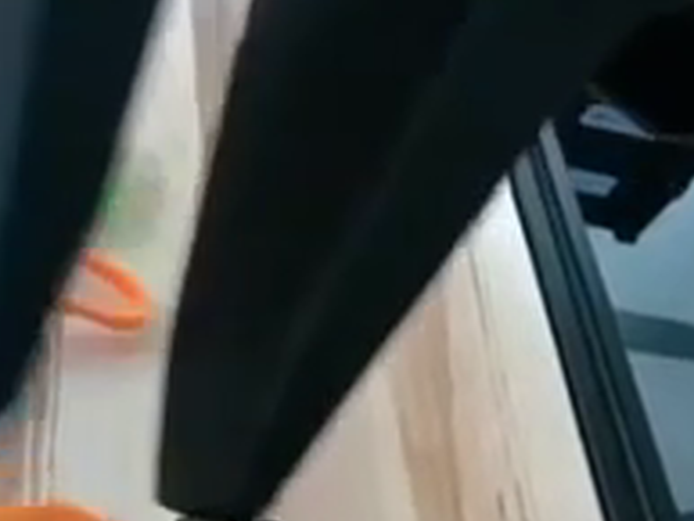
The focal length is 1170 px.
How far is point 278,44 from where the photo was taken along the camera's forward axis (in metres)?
0.117

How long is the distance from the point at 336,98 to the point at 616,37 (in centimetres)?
2.4

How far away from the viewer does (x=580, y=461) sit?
0.968 feet

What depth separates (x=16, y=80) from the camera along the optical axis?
0.078 metres

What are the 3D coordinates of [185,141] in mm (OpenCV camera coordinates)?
(-44, -31, 312)

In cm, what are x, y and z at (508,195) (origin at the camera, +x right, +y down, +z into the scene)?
(4.4, -1.8, 35.3)

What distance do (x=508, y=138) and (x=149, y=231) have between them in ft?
0.637

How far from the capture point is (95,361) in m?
0.253

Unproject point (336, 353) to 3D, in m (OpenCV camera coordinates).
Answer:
(-0.001, 0.007, 0.093)

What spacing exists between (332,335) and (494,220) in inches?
10.01

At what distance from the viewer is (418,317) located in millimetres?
305

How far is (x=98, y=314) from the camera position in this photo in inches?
10.10

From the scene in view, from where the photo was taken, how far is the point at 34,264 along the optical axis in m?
0.079

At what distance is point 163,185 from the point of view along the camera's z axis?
0.298 metres

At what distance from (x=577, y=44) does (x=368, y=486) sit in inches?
6.84

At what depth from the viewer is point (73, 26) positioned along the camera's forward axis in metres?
0.079
